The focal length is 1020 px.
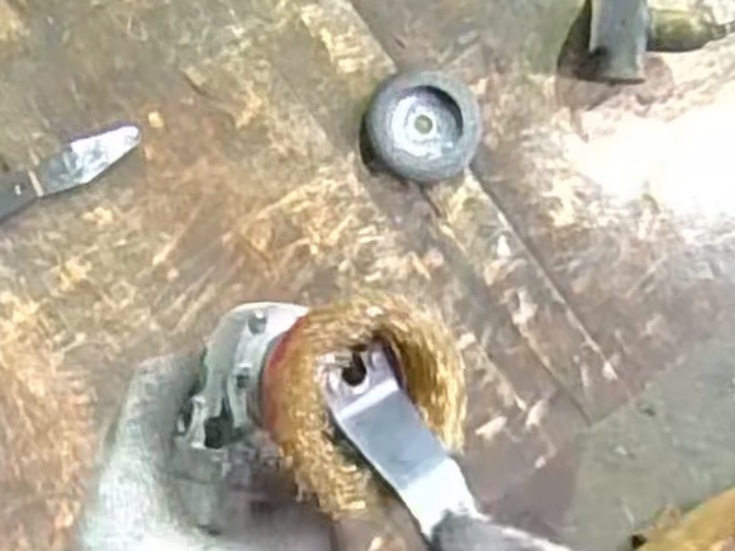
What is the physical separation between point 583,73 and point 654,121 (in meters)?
0.069

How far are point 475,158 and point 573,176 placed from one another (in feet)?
0.262

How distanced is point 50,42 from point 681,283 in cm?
53.0

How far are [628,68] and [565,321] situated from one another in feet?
0.660

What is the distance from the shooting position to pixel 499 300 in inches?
32.40

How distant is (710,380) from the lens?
137.8cm

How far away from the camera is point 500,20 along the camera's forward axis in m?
0.829

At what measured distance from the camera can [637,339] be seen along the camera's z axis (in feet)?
2.762

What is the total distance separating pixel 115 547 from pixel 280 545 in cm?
5.8

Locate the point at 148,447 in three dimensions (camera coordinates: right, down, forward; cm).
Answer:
(-8.1, 6.4, 37.9)

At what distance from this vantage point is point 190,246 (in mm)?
788

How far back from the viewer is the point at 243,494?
37.6cm

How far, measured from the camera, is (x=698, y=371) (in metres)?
1.371

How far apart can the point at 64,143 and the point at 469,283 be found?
0.333 meters

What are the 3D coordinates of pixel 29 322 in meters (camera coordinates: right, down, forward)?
(-0.259, 0.037, 0.766)

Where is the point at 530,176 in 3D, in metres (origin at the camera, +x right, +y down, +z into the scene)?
(0.127, -0.079, 0.831)

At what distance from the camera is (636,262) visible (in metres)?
0.843

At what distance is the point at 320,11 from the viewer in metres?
0.805
